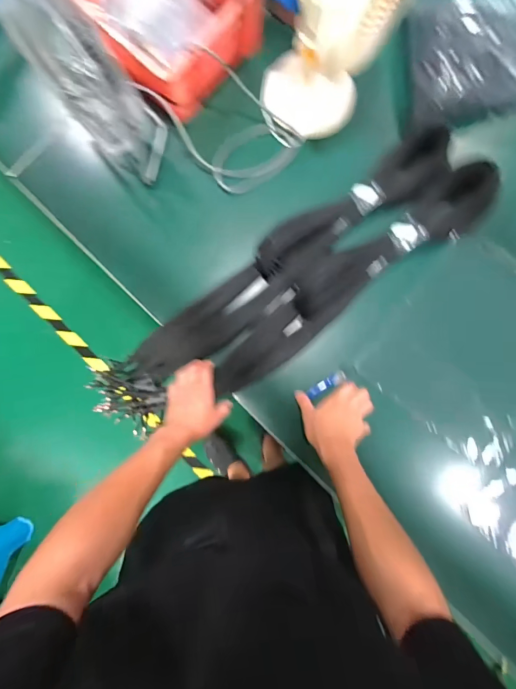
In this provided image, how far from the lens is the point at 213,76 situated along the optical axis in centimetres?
70.0

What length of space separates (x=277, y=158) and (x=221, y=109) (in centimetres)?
16.0

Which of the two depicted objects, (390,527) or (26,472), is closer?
(390,527)

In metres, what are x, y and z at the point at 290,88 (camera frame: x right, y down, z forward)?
(0.066, -0.512, 0.739)

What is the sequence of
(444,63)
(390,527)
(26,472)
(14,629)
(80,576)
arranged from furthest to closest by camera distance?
(26,472) → (444,63) → (390,527) → (80,576) → (14,629)

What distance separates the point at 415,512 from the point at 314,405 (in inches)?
15.57

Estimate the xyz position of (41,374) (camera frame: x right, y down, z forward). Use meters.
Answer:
(-1.160, 0.158, 1.977)

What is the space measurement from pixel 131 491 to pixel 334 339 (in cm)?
44.4

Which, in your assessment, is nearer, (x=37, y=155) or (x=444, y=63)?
(x=444, y=63)

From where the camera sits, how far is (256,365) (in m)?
0.73

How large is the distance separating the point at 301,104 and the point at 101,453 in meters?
1.83

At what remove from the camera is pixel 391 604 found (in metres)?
0.43

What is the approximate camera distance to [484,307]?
30.02 inches

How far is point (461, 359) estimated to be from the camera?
812 millimetres

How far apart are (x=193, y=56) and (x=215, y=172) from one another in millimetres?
187

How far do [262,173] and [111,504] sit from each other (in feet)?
2.13

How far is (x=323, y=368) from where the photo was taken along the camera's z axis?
2.383ft

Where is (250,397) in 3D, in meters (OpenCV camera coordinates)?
(-0.014, 0.104, 0.732)

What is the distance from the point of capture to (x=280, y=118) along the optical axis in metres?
0.77

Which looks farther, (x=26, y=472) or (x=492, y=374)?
(x=26, y=472)

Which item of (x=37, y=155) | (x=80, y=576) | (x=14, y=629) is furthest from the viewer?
(x=37, y=155)

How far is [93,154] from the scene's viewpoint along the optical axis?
75.5 cm

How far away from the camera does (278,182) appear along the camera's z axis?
775 mm
